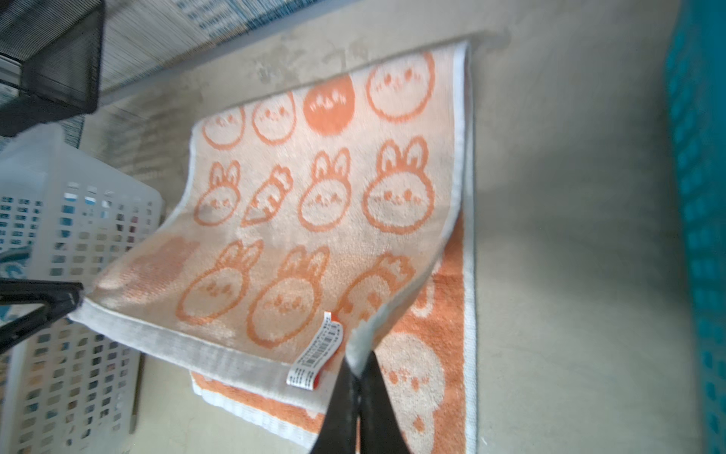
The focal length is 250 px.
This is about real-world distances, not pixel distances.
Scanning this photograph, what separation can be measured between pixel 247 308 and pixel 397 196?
11.9cm

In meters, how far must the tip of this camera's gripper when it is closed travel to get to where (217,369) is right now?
0.084

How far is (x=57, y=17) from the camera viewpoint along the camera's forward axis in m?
0.318

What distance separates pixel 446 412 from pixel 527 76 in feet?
0.647

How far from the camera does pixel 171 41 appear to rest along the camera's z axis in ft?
1.190

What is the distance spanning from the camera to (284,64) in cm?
26.0

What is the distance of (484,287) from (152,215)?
0.364m

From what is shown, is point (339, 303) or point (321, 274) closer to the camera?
point (339, 303)

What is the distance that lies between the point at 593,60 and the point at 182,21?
1.419ft

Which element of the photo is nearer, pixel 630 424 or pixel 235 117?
pixel 630 424

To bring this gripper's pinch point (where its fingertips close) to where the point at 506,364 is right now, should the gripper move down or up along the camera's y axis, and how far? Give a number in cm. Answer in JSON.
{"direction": "down", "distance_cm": 2.3}

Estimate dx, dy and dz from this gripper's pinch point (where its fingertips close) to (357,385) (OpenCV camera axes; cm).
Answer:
(0.0, -0.6, -1.9)

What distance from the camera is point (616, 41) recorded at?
5.48 inches

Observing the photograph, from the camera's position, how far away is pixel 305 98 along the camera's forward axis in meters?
0.213

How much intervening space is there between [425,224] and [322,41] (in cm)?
19.3

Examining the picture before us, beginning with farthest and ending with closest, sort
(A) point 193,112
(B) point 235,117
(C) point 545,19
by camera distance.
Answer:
(A) point 193,112 > (B) point 235,117 > (C) point 545,19

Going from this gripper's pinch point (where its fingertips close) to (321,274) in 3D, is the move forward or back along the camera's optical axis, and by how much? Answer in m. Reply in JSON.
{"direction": "forward", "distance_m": 0.078}

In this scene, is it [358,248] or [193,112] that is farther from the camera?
[193,112]

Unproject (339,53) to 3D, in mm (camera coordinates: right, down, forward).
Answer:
(-17, -142, 228)

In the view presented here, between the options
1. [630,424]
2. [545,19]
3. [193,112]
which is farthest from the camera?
[193,112]

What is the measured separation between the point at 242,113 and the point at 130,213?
0.171 meters

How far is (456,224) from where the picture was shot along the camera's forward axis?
0.534ft

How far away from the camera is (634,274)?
12.4 cm

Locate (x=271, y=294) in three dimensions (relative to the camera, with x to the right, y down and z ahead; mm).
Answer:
(-58, 44, 168)

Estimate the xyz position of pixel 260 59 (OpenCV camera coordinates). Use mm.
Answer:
(-107, -168, 279)

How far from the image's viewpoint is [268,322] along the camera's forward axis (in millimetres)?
151

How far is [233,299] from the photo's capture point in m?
0.170
